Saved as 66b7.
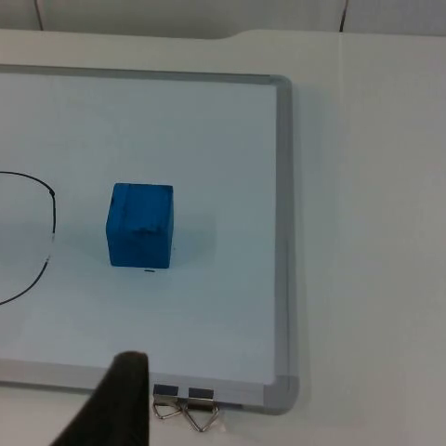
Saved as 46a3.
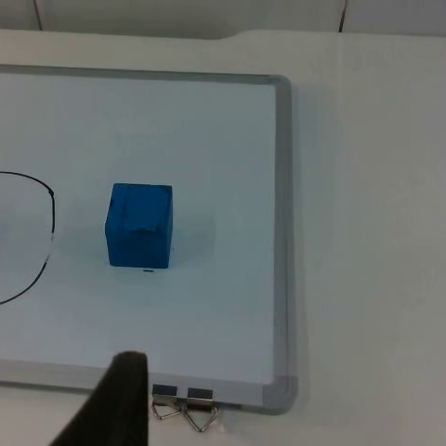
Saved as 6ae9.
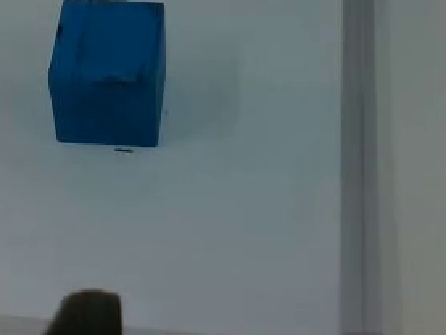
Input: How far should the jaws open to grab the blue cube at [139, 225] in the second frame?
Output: 0.053 m
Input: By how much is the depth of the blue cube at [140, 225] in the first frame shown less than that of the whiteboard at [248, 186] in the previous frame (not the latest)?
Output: 0.096 m
